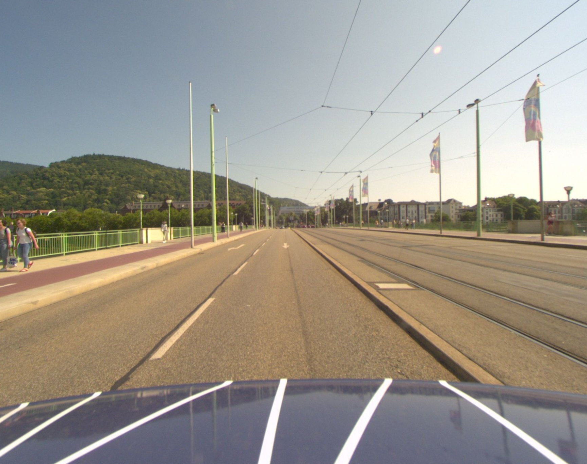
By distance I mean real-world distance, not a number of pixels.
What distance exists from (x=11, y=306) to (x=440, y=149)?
109ft

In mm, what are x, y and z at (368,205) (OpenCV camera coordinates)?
(13500, -4968, 57096)

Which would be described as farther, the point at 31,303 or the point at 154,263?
the point at 154,263

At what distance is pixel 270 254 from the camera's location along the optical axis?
16.1 meters

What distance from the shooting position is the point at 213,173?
78.7 ft

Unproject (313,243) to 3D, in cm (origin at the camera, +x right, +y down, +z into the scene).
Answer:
(132, 79, 2150)

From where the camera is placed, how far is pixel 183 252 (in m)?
16.8

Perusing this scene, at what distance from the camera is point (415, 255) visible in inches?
544

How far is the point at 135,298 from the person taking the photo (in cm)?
728

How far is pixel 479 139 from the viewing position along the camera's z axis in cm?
2459

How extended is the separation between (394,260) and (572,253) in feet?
30.9

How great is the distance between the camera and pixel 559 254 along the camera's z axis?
1440 cm

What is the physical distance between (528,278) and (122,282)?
11.1 meters

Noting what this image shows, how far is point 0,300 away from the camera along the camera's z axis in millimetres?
6391

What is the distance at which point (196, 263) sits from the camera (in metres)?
13.7

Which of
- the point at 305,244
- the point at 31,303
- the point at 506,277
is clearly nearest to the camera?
the point at 31,303

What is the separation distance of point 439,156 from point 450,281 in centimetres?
2631

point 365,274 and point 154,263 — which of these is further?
point 154,263

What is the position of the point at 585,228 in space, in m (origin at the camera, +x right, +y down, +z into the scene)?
(19.39, -0.25, 21.30)

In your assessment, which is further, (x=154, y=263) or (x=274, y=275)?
(x=154, y=263)

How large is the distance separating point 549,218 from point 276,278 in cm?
2385

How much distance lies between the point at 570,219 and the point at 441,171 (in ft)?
36.0

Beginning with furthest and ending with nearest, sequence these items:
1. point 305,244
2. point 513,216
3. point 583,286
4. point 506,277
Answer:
point 513,216 > point 305,244 > point 506,277 > point 583,286
